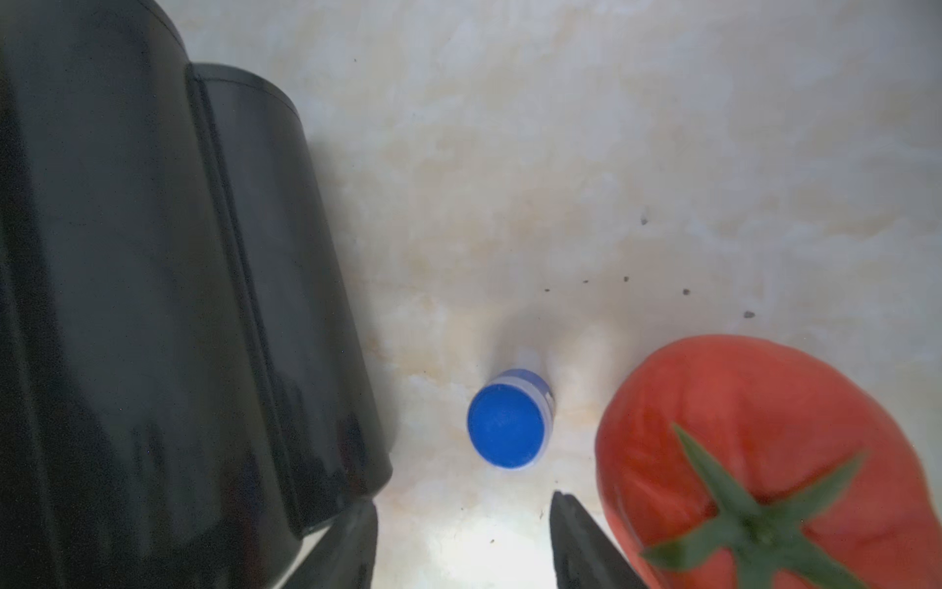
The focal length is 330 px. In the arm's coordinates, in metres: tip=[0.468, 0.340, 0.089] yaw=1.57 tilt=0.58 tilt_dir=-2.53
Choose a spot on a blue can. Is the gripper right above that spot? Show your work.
Blue can: pixel (508, 418)
Where the gripper would land: (502, 446)
Offset right in the picture ~ 0.002 m
Offset up in the picture ~ 0.011 m
Picture right, in the arm's axes = (cos(yaw), sin(yaw)) = (cos(1.57), sin(1.57)) = (0.001, 1.000)
Picture up, in the arm's axes = (-sin(yaw), cos(yaw)) = (-1.000, 0.001)
Move = offset right * picture right + offset up * picture up = 0.002 * (0.001, 1.000) + 0.011 * (-1.000, 0.001) = (-0.011, 0.002) m
Target = tip + move = (0.468, 0.340) + (-0.011, 0.002) = (0.457, 0.342) m
Length of the move = sqrt((-0.011)**2 + 0.002**2) = 0.011 m
Lined up (within 0.02 m)? 0.011 < 0.02, so yes
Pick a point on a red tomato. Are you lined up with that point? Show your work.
Red tomato: pixel (739, 434)
Where the gripper would land: (502, 446)
Offset right in the picture ~ 0.070 m
Offset up in the picture ~ 0.021 m
Picture right, in the arm's axes = (cos(yaw), sin(yaw)) = (cos(1.57), sin(1.57)) = (0.001, 1.000)
Picture up, in the arm's axes = (-sin(yaw), cos(yaw)) = (-1.000, 0.001)
Move = offset right * picture right + offset up * picture up = 0.070 * (0.001, 1.000) + 0.021 * (-1.000, 0.001) = (-0.021, 0.070) m
Target = tip + move = (0.468, 0.340) + (-0.021, 0.070) = (0.447, 0.410) m
Length of the move = sqrt((-0.021)**2 + 0.070**2) = 0.073 m
Lined up (within 0.02 m)? 0.073 >= 0.02, so no
